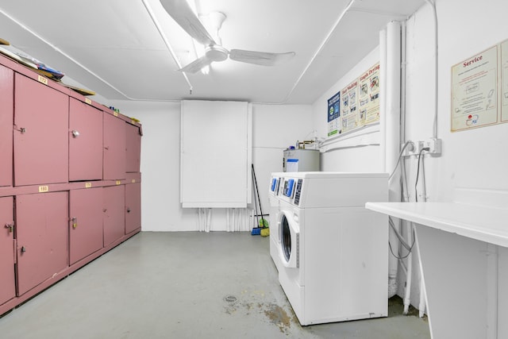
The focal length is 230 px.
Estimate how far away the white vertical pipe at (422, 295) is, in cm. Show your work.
Edge pixels: (421, 273), (421, 317)
Real size ≈ 32.8 cm
Apparent size = 317 - 273 = 44 px
Distance from the camera = focal length · real size / apparent size = 230 · 32.8 / 44 = 171.5 cm
